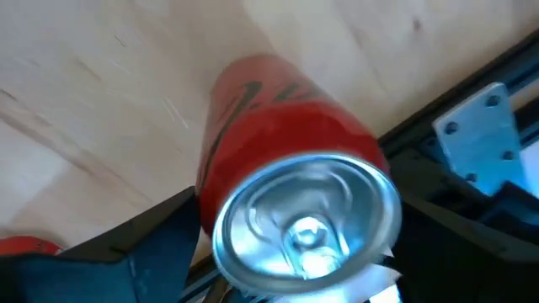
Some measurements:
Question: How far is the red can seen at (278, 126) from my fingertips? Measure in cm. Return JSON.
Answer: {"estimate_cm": 4.4}

